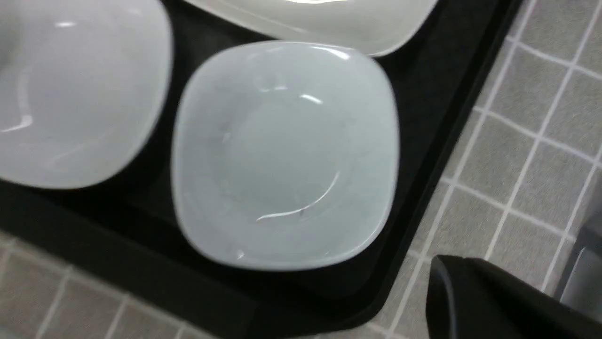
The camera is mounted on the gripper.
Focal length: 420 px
1. If the hand sits mid-frame, which side of it, left or right, has less room to spare because of the black tray at x=103, y=225?
Left.
2. Suppose you stand behind the camera facing the same way. Which shoulder, right or left, is the black tray at x=103, y=225 closer to?
Left.
